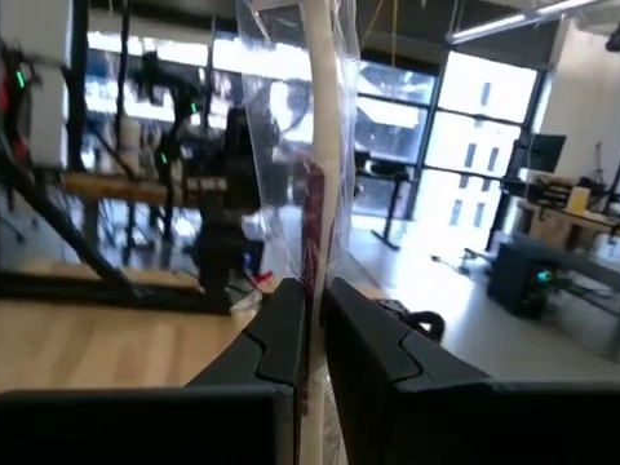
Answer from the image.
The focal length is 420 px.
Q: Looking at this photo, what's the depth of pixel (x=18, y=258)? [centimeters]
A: 70.4 cm.
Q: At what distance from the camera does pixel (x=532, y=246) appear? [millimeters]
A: 3339 mm.
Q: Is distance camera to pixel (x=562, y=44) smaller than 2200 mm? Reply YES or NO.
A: NO.
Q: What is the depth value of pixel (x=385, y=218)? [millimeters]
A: 4703 mm.
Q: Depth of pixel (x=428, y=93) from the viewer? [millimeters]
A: 4624 mm.
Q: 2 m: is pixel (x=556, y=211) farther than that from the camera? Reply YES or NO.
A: YES.
